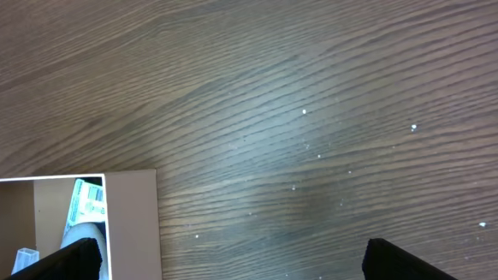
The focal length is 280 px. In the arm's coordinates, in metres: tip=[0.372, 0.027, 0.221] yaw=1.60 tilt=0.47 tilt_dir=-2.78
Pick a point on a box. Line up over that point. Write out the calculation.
Box: pixel (14, 209)
Going straight down, the gripper lands at: (261, 187)
Error right in the picture: about -0.333 m
Error up in the picture: about -0.037 m
Picture right, in the arm's axes = (cos(yaw), sin(yaw)) = (cos(1.60), sin(1.60)) = (-0.029, 1.000)
Picture up, in the arm's axes = (-sin(yaw), cos(yaw)) = (-1.000, -0.029)
Move = error right * picture right + error up * picture up = -0.333 * (-0.029, 1.000) + (-0.037) * (-1.000, -0.029) = (0.047, -0.332) m
Target = tip + move = (0.372, 0.027) + (0.047, -0.332) = (0.419, -0.305) m
Distance to move = sqrt(0.047^2 + (-0.332)^2) = 0.335 m
Lined up before moving (within 0.02 m)? 0.335 >= 0.02, so no
